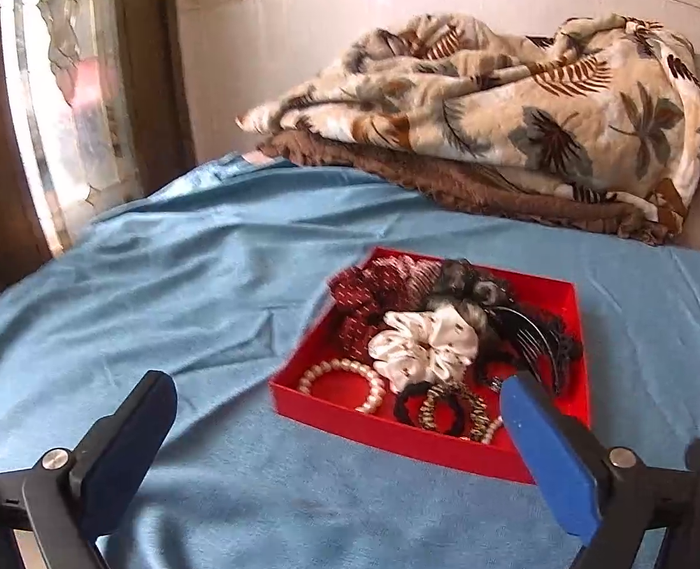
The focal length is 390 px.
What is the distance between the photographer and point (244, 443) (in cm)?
26.6

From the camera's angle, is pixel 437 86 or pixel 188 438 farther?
pixel 437 86

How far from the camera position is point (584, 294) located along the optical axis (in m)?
0.42

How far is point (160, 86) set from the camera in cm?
98.3

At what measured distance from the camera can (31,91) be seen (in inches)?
24.24

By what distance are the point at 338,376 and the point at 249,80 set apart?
3.448 feet

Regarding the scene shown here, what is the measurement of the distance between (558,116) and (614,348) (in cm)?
37.4

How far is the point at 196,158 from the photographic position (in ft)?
3.93

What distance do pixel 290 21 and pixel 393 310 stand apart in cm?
95.9

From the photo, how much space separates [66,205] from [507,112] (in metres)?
1.04

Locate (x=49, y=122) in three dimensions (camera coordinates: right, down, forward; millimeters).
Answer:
(-749, -391, 697)

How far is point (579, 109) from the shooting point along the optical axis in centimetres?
49.5

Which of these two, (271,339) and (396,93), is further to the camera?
(396,93)

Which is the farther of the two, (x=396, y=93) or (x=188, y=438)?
(x=396, y=93)

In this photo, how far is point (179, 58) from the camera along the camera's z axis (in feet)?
3.27

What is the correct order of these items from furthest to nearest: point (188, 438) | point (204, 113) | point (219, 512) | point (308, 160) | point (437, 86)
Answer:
point (204, 113)
point (308, 160)
point (437, 86)
point (188, 438)
point (219, 512)

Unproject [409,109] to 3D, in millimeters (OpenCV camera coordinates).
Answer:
(110, -319, 660)

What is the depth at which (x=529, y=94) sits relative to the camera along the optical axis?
544 millimetres

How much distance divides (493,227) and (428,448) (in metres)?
0.42

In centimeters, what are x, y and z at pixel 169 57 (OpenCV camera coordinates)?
(-56.1, -70.2, 97.3)

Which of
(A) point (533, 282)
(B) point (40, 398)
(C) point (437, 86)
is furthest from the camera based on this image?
(C) point (437, 86)

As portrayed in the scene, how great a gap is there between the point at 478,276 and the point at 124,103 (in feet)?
3.46

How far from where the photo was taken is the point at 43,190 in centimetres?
73.1
